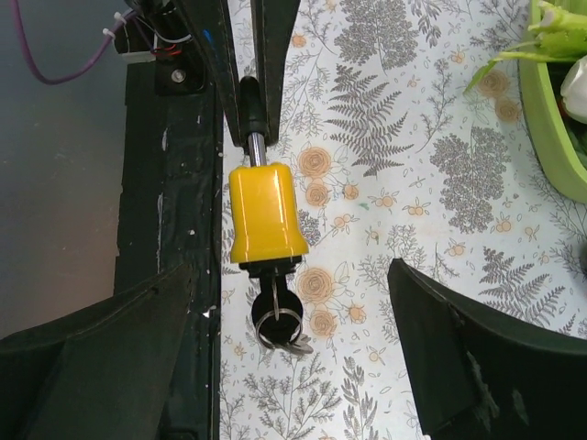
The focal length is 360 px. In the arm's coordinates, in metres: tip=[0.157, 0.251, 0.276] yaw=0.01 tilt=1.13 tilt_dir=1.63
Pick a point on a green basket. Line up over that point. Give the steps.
Green basket: at (565, 171)
Where the gripper would land: (290, 270)
Gap right in the picture ≈ 0.246 m
Gap up in the picture ≈ 0.119 m
Picture right, in the arm's axes = (cos(yaw), sin(yaw)) = (cos(0.01), sin(0.01)) = (1.000, 0.010)
Picture up, in the arm's axes = (-sin(yaw), cos(yaw)) = (-0.010, 1.000)
Move = gap right * picture right + gap up * picture up = 0.246 * (1.000, 0.010) + 0.119 * (-0.010, 1.000) = (0.245, 0.121) m
Target = tip + move = (0.157, 0.251) + (0.245, 0.121) = (0.402, 0.372) m
Distance to move = sqrt(0.245^2 + 0.121^2) = 0.273 m
Lined up already (within 0.02 m)? 0.273 >= 0.02, so no
